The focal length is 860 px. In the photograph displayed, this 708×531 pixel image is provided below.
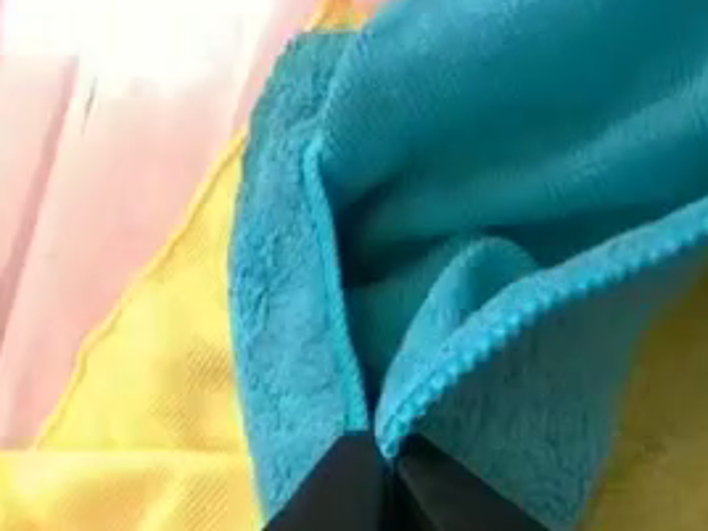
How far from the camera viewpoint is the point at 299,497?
81 millimetres

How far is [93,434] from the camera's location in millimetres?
298

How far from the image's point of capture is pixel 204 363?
270mm

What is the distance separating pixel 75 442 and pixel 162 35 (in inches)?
5.94

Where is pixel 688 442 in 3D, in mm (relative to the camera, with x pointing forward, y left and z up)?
(179, -70, -37)

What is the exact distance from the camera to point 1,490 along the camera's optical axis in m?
0.301

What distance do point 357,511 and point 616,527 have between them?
11.7 centimetres

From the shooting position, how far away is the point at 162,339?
0.283 meters

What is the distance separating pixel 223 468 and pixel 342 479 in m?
0.177

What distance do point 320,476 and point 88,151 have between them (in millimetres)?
267

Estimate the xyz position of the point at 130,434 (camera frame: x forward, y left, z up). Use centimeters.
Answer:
(28.6, 7.6, -5.8)

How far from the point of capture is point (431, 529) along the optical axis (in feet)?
0.252

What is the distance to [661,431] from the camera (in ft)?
0.591

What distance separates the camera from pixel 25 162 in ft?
1.142

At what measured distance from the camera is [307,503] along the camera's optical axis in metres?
0.080

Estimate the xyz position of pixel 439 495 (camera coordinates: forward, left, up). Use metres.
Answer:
(0.084, -0.008, -0.023)
